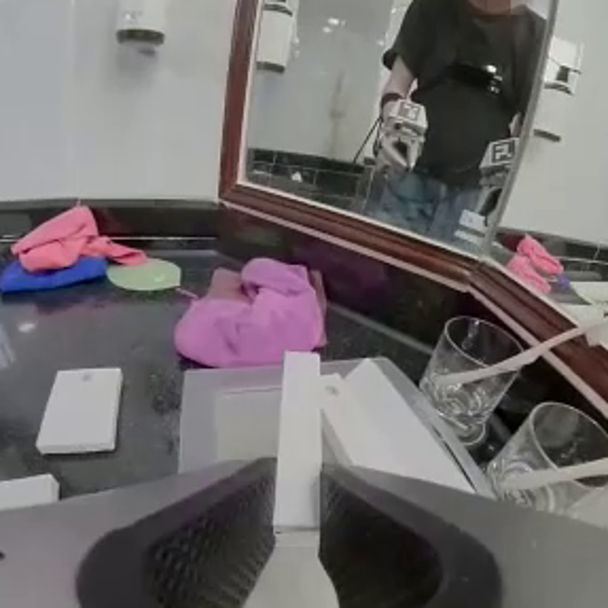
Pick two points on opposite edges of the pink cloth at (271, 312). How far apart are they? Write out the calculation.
Physical span ≈ 15.5 cm
Endpoints: (187, 312), (323, 312)
Span in the image = 323 - 187 = 136 px
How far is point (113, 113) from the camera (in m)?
0.39
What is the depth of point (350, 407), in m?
0.23
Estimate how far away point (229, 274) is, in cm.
46.6
